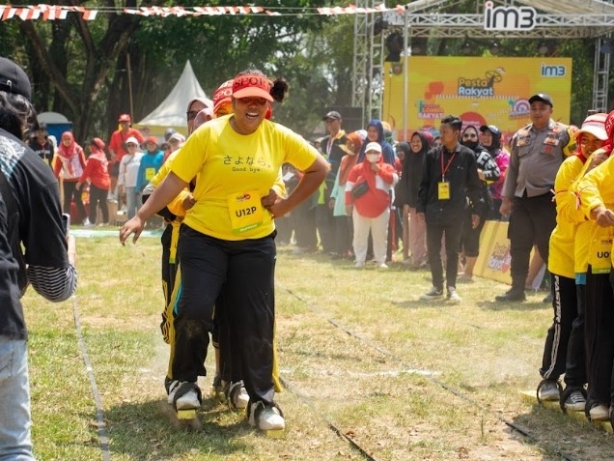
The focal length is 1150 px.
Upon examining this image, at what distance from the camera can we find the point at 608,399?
6676mm

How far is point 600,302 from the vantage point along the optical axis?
22.0ft

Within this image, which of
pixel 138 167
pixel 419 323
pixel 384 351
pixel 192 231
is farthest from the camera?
pixel 138 167

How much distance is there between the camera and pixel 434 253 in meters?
13.0

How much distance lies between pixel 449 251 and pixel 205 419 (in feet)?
21.9

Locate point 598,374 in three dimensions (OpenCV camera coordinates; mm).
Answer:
(1692, 836, 6711)

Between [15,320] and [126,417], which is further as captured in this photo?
[126,417]

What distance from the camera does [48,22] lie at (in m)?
45.2

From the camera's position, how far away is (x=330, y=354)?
357 inches

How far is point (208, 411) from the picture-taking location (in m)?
6.96

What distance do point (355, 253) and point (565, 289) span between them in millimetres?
9713

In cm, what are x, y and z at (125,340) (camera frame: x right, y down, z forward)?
(-150, 91, 948)

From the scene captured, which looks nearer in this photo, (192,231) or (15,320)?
(15,320)

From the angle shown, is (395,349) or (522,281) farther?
(522,281)

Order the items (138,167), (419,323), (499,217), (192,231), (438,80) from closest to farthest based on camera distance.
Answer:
(192,231) < (419,323) < (499,217) < (138,167) < (438,80)

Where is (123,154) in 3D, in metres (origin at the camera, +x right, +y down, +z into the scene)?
(-4.30, -1.78, 26.72)

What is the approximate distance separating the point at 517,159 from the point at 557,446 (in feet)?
20.4

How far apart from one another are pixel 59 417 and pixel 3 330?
3175mm

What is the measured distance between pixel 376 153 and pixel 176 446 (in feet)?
35.1

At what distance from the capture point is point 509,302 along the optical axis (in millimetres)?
12841

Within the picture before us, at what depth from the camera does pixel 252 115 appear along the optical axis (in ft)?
20.2

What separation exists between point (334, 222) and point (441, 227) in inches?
242

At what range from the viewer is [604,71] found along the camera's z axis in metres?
32.3
